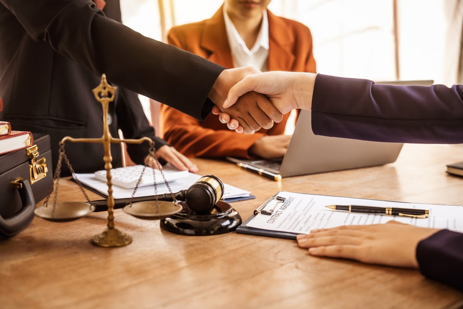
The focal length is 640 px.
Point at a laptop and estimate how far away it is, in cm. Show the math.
Location: (326, 151)
Opposite edges: (227, 159), (431, 83)
Apparent size = √((431 − 227)² + (159 − 83)²) = 218 px
True size ≈ 37.9 cm
Distance = focal length × true size ÷ apparent size = 640 × 37.9 ÷ 218 = 111.3 cm
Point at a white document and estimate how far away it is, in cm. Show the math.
Location: (151, 189)
Opposite edges: (77, 178), (249, 192)
Apparent size = √((249 − 77)² + (192 − 178)²) = 173 px
True size ≈ 26.4 cm
Distance = focal length × true size ÷ apparent size = 640 × 26.4 ÷ 173 = 97.7 cm
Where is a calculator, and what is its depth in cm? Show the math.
Location: (134, 176)
Opposite edges: (95, 177), (188, 175)
Apparent size = √((188 − 95)² + (177 − 175)²) = 93 px
True size ≈ 14.7 cm
Distance = focal length × true size ÷ apparent size = 640 × 14.7 ÷ 93 = 101.2 cm
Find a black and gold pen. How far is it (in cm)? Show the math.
Location: (381, 210)
Opposite edges: (327, 206), (428, 214)
Apparent size = √((428 − 327)² + (214 − 206)²) = 101 px
True size ≈ 13.1 cm
Distance = focal length × true size ÷ apparent size = 640 × 13.1 ÷ 101 = 83.0 cm
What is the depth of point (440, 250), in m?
0.672
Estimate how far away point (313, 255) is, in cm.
72.7
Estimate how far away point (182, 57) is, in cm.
97.9
